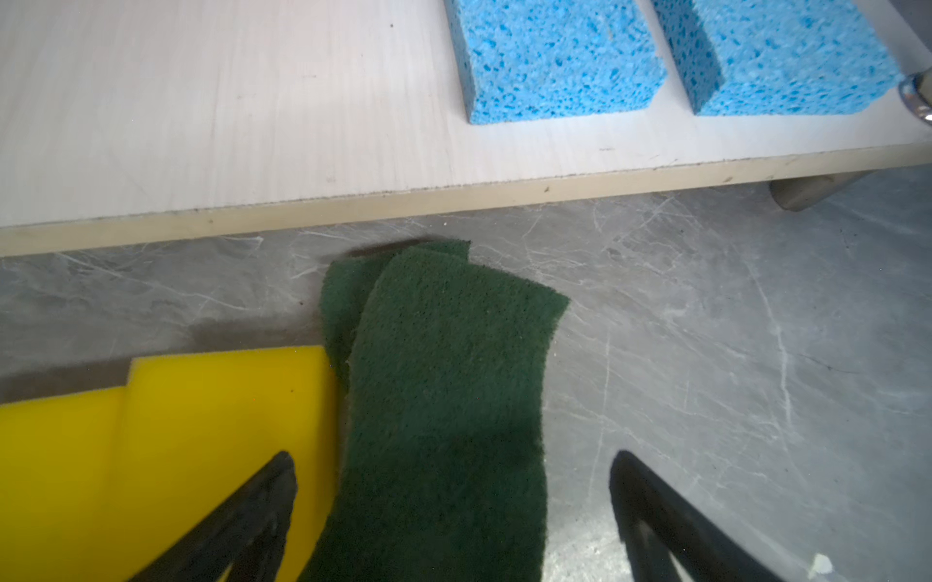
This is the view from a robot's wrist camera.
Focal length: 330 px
[request] Does the blue sponge near column 548, row 57 lie to the right of the claw here?
[reply] yes
[request] Should the gripper move down or up in the image to stay away from the dark-green sponge near column 438, row 512?
[reply] up
[request] How should the dark-green sponge near column 438, row 512 be displaced, using the camera's left/right, up/down and forward/back directions, so that it sits where the blue sponge near column 548, row 57 is?
[reply] right 4.0cm; up 14.2cm; forward 2.3cm
